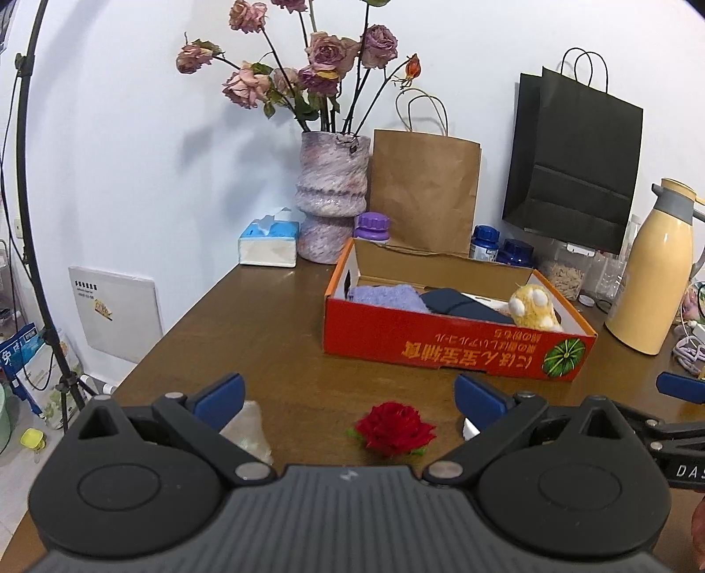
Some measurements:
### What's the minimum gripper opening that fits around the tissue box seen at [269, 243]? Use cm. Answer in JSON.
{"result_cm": 10.3}

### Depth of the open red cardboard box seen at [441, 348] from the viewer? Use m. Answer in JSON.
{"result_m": 0.337}

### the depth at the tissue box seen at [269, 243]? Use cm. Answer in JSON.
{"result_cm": 55.0}

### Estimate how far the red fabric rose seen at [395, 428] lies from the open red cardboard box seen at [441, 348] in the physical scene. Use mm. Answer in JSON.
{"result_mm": 129}

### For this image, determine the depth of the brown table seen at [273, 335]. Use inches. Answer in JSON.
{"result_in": 15.1}

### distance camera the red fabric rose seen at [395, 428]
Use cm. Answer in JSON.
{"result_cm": 23.3}

